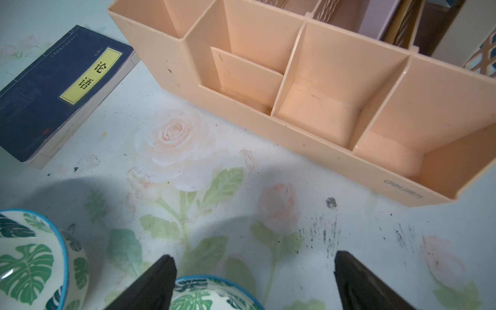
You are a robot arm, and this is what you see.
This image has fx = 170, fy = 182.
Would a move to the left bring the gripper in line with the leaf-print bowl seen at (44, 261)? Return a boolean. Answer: true
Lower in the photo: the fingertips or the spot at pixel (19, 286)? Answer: In the photo, the spot at pixel (19, 286) appears lower than the fingertips.
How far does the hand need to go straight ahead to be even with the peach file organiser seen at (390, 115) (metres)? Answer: Still 0.113 metres.
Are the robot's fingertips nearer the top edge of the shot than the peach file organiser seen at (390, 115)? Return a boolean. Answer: False.
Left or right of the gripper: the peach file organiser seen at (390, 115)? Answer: Right, I think.
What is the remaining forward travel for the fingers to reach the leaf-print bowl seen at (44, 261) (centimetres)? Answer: 3.8 centimetres more.
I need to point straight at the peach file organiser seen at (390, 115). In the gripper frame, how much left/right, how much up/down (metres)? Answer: It's 0.139 metres right and 0.047 metres up.
